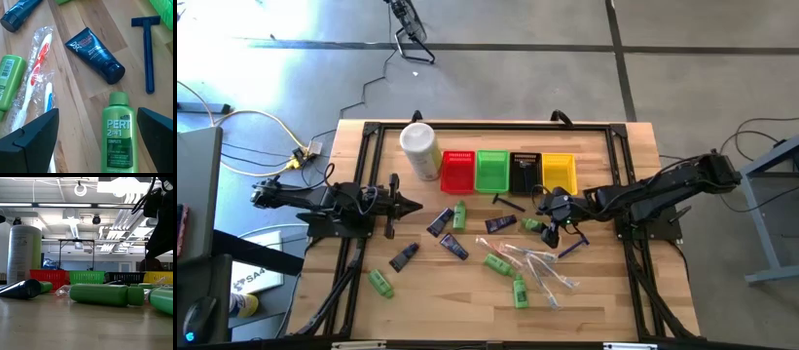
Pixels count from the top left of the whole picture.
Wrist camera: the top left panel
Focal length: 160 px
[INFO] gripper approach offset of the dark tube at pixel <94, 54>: 4.1 inches.
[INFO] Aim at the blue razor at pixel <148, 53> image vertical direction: Up.
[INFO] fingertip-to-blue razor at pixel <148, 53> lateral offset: Right 2.7 inches.
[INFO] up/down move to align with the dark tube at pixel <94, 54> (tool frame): Up 0.9 inches.
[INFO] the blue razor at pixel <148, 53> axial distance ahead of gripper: 4.1 inches.
